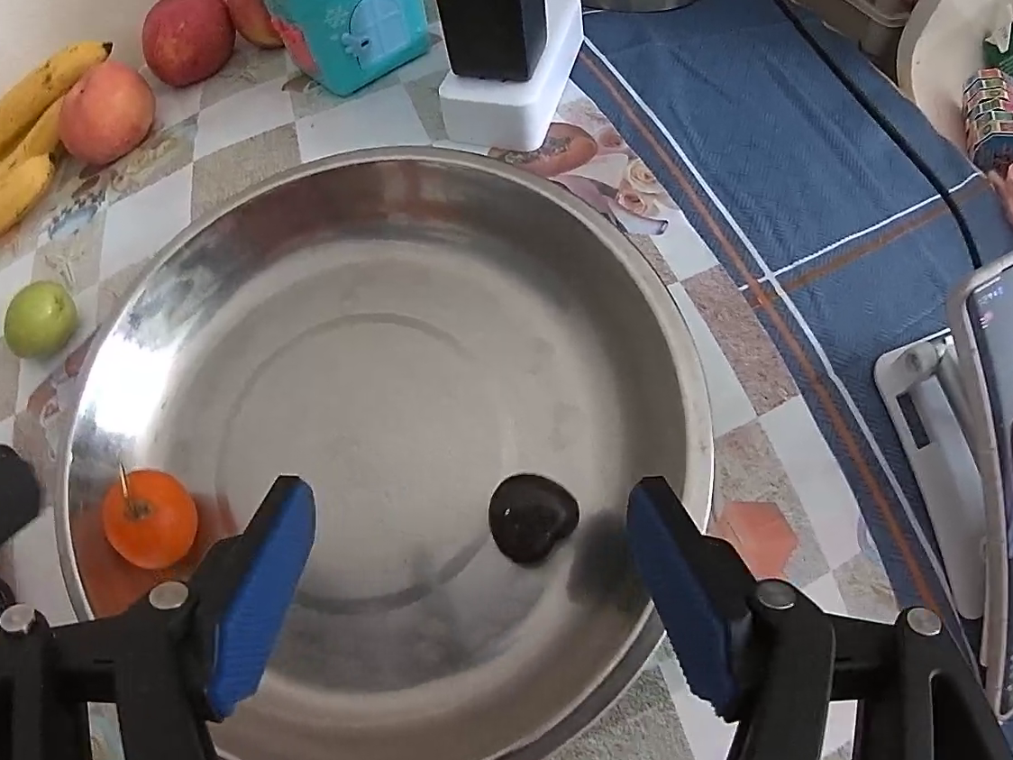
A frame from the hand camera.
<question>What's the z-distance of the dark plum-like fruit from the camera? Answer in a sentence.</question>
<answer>The range from the camera to the dark plum-like fruit is 6.0 in.</answer>
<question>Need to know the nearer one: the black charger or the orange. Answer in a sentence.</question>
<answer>In the depth comparison of the black charger and the orange, the closer one is the orange.</answer>
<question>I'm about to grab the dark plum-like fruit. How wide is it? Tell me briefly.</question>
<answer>For the dark plum-like fruit, the width is 1.0 in.</answer>
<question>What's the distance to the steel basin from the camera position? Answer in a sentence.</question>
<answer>Measured from the camera, the steel basin is 8.6 in away.</answer>
